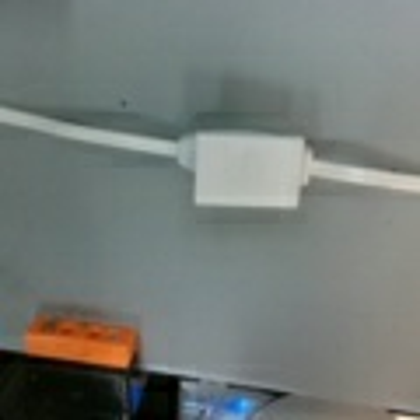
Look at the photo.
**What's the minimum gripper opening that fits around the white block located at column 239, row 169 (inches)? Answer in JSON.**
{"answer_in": 1.2}

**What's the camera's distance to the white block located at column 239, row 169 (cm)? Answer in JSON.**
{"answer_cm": 21.6}

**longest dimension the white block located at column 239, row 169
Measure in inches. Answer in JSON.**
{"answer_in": 1.7}

